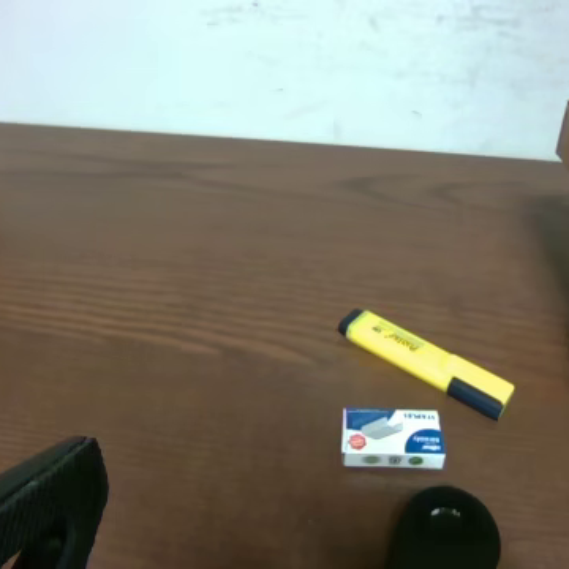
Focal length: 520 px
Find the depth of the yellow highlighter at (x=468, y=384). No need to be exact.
30 cm.
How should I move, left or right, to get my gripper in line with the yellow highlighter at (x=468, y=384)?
Right.
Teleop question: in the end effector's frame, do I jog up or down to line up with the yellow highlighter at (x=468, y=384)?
Down.
